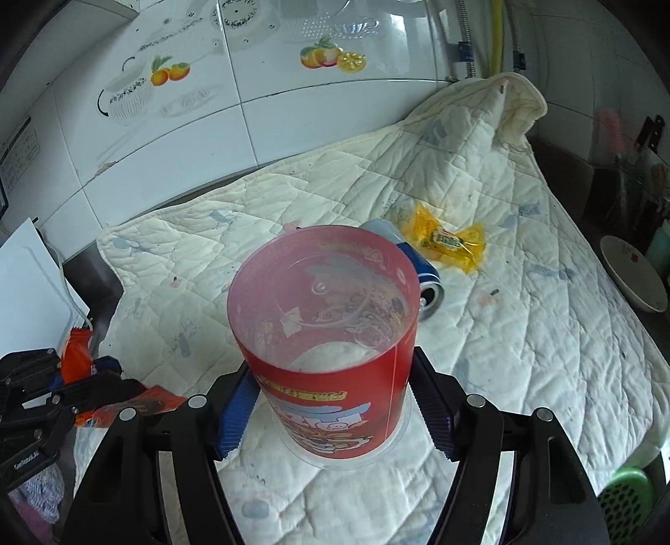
Operator: Tell me which of the yellow candy wrapper @ (447,240) and pixel (374,198) sits nearer to the lens. Use a full sentence.
Robot: The nearer to the camera, of the yellow candy wrapper @ (447,240) and pixel (374,198), is the yellow candy wrapper @ (447,240).
Operator: Tell me which of pixel (150,232) and pixel (517,308) sits nearer to the lens. Use a full sentence.
Robot: The nearer to the camera, of pixel (150,232) and pixel (517,308), is pixel (517,308).
Operator: Tell me which of pixel (466,183) and pixel (377,175) sits nearer to the lens. Use a full sentence.
Robot: The nearer to the camera, of pixel (466,183) and pixel (377,175), is pixel (466,183).
Operator: What's the distance to the white tiled wall @ (250,84) from the camera position? Use a full sentence.
Robot: From the viewpoint of this photo, the white tiled wall @ (250,84) is 273 millimetres away.
Operator: Guess how far pixel (131,339) is from the lens. Tell me briefly.
Robot: Measured from the camera, pixel (131,339) is 280 millimetres away.
